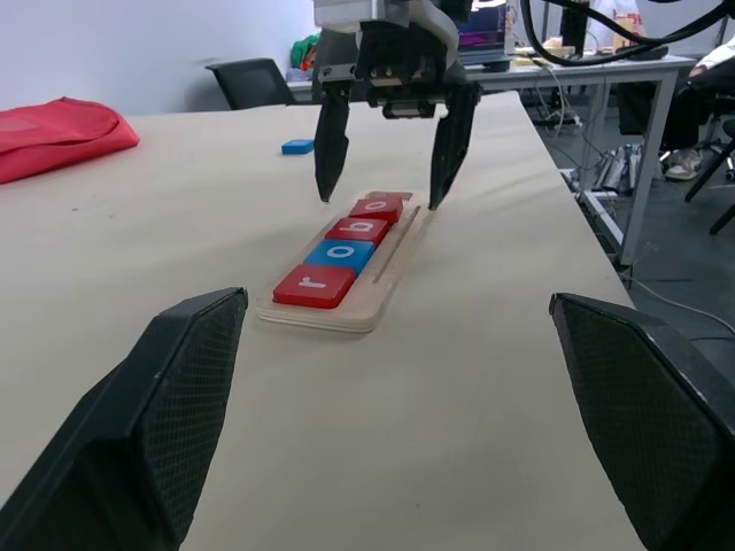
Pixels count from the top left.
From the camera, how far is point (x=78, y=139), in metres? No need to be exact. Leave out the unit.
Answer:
0.51
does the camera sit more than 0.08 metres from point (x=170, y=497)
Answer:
No.
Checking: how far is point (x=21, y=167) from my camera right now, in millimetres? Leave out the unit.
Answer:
465
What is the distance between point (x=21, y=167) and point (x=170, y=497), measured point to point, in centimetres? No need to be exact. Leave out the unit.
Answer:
54
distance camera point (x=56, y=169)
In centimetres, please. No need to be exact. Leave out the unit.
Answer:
51
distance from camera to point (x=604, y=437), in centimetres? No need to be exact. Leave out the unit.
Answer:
8
